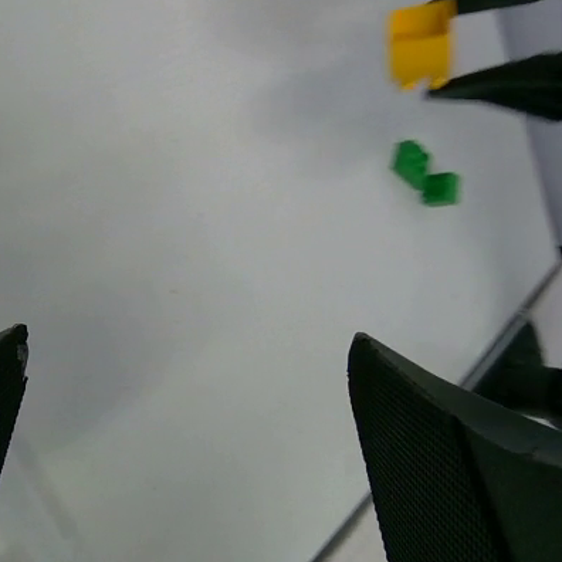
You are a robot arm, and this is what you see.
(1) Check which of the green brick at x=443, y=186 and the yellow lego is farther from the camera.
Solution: My answer is the green brick.
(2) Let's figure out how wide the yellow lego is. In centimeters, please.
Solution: It's about 2.9 cm across.
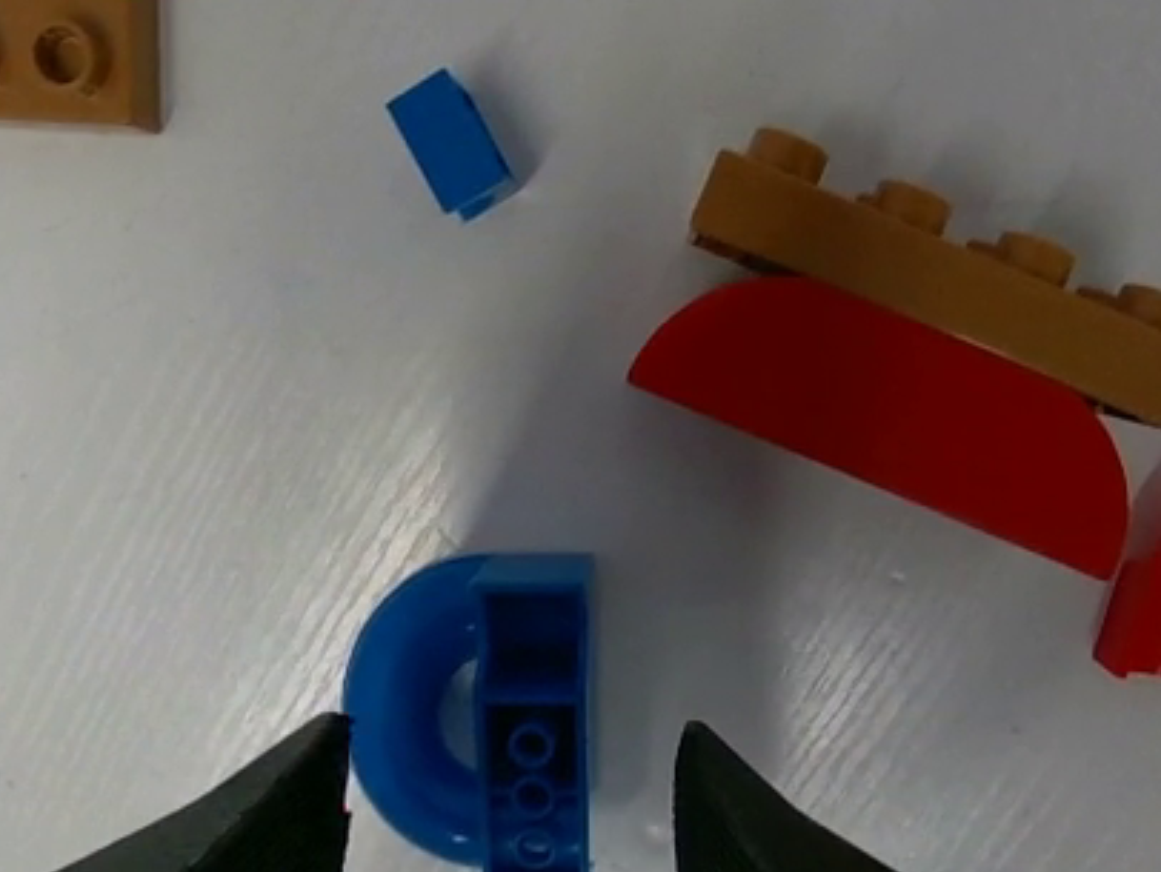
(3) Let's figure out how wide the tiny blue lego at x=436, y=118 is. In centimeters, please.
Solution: It's about 1.1 cm across.
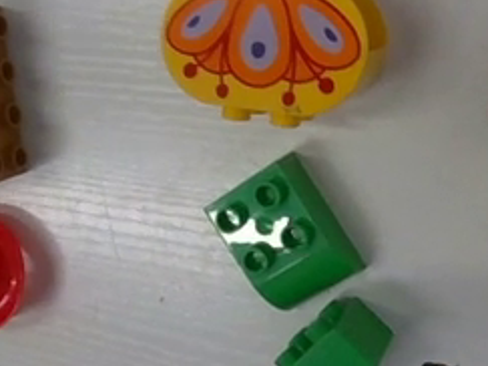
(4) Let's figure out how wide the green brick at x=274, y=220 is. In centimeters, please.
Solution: It's about 3.5 cm across.
